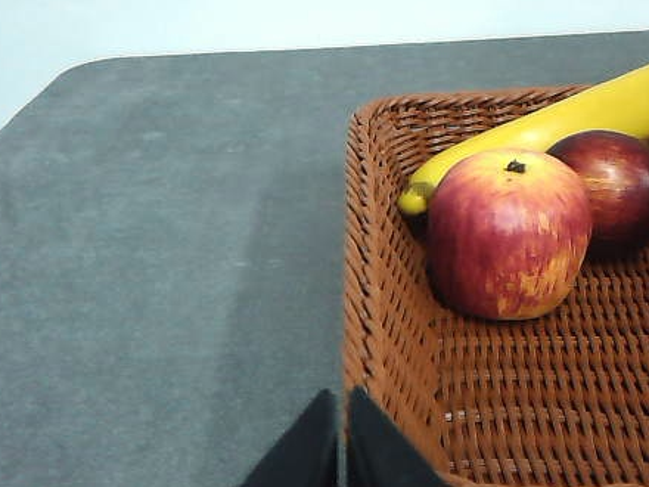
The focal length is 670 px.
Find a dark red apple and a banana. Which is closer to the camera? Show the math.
Dark red apple: pixel (620, 191), depth ~ 30.7 cm
Banana: pixel (596, 115), depth ~ 34.8 cm
Depths: 30.7 < 34.8
Closer to the camera: dark red apple
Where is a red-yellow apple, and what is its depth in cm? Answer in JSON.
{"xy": [508, 233], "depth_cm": 26.9}
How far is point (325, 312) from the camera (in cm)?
32.9
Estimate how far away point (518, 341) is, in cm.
29.6
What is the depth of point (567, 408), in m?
0.264
